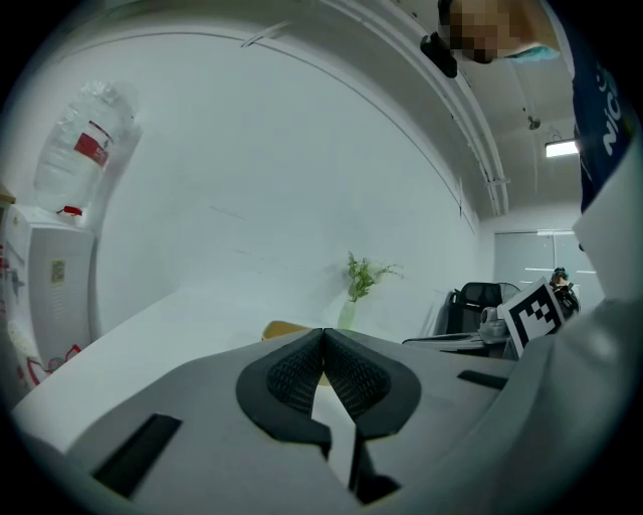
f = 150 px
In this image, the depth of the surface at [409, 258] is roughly 922 millimetres.
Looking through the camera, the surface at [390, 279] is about 834 millimetres away.
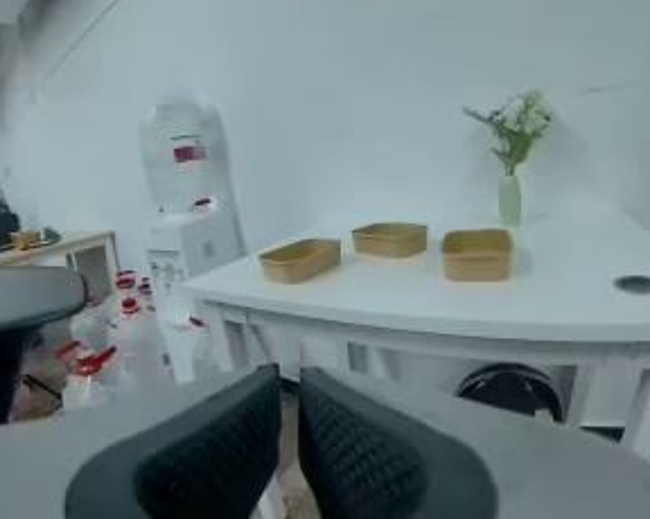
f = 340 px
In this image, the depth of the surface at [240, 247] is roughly 1456 millimetres.
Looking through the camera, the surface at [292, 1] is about 984 millimetres away.
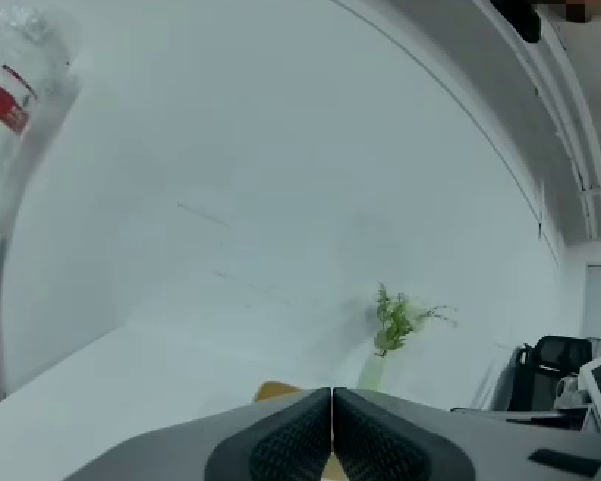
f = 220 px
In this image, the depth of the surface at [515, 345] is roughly 997 millimetres.
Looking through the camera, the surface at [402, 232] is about 705 millimetres away.
